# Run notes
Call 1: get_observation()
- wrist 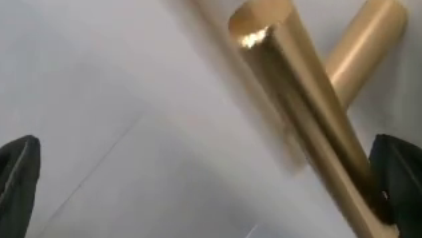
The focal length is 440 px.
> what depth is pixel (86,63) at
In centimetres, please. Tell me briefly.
Pixel (86,63) sits 51 cm from the camera.
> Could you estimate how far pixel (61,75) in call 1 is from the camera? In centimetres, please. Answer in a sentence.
Judging by eye, pixel (61,75) in call 1 is 50 cm from the camera.
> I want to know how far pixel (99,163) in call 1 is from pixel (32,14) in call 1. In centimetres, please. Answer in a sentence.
The straight-line distance between pixel (99,163) in call 1 and pixel (32,14) in call 1 is 22 cm.
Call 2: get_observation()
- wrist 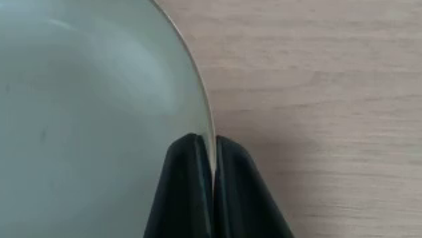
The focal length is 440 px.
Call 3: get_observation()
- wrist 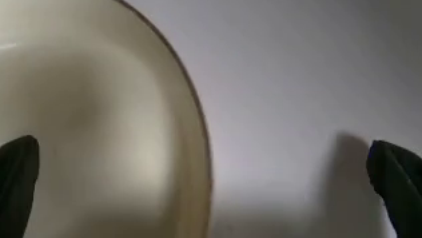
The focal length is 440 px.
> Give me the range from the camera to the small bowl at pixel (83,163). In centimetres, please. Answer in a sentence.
Seen from the camera, the small bowl at pixel (83,163) lies at a depth of 15 cm.
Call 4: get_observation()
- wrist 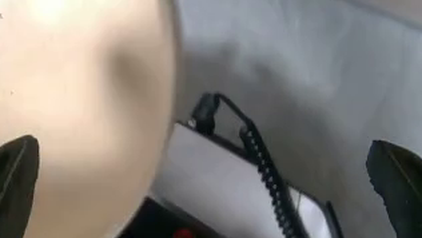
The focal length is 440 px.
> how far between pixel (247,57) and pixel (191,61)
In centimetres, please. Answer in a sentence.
A string stretched from pixel (247,57) to pixel (191,61) would measure 10 cm.
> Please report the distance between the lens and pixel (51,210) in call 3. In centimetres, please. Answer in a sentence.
Looking through the camera, pixel (51,210) in call 3 is about 15 cm away.
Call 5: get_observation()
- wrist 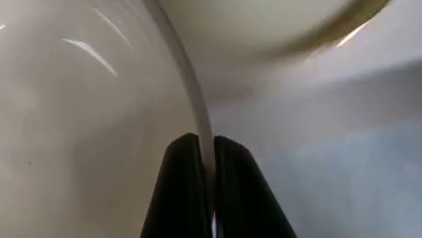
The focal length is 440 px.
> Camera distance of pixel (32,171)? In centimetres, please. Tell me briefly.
The camera is separated from pixel (32,171) by 17 cm.
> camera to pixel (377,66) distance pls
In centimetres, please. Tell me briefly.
Pixel (377,66) lies at roughly 22 cm from the camera.
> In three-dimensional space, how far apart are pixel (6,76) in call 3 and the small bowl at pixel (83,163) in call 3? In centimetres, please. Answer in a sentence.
The distance separating pixel (6,76) in call 3 and the small bowl at pixel (83,163) in call 3 is roughly 4 cm.
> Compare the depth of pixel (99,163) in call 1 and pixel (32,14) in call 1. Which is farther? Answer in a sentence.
Between pixel (99,163) in call 1 and pixel (32,14) in call 1, the object deeper in the scene is pixel (99,163) in call 1.
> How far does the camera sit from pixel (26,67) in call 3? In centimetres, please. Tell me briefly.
The scene depth at pixel (26,67) in call 3 is 16 cm.
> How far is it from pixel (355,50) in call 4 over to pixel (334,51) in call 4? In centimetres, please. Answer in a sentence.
As the crow flies, pixel (355,50) in call 4 to pixel (334,51) in call 4 is 3 cm.
